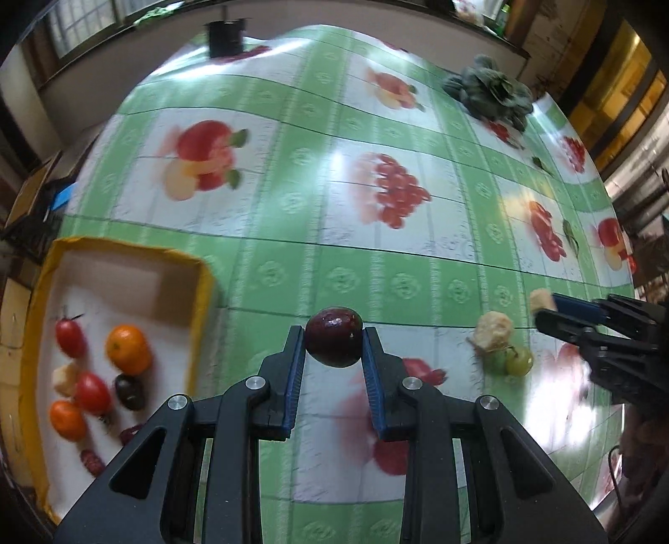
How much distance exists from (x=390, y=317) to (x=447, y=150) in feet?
0.739

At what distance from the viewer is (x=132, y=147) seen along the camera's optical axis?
18.5 centimetres

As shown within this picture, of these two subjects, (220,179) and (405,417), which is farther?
(220,179)

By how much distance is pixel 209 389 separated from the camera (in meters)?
0.150

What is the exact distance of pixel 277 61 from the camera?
0.241 meters

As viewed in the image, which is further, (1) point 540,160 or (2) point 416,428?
(1) point 540,160

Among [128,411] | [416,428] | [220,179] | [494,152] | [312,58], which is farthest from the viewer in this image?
[494,152]

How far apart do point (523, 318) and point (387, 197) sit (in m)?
0.175

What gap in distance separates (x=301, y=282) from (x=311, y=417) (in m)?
0.096

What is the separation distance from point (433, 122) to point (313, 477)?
1.345 feet

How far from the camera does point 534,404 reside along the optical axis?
163 millimetres

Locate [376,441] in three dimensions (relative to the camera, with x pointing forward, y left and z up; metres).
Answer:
(0.147, -0.029, -0.115)

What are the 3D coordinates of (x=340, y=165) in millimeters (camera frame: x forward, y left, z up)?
(238, -6, 103)

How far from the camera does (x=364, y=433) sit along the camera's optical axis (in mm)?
149

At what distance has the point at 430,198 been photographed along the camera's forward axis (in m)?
0.234

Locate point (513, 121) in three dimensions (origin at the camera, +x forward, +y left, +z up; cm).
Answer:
(34.6, -34.2, 28.7)

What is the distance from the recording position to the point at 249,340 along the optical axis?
0.169 meters

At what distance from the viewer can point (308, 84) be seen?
253 millimetres

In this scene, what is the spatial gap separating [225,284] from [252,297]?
0.025 m

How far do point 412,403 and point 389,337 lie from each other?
110 millimetres

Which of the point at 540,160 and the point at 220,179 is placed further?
the point at 540,160

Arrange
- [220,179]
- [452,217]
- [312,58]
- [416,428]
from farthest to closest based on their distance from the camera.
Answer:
[312,58] > [452,217] > [220,179] > [416,428]

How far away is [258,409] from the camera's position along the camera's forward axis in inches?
2.75
